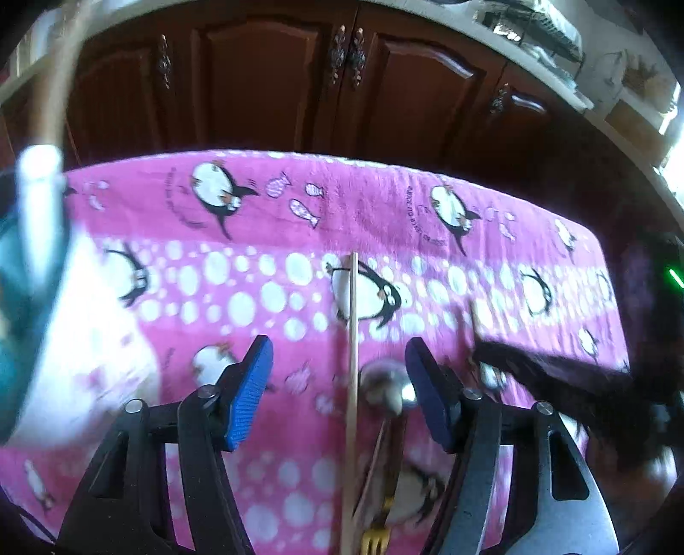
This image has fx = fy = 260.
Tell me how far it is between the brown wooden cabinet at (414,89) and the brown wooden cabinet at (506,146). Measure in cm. I'd say 36.8 cm.
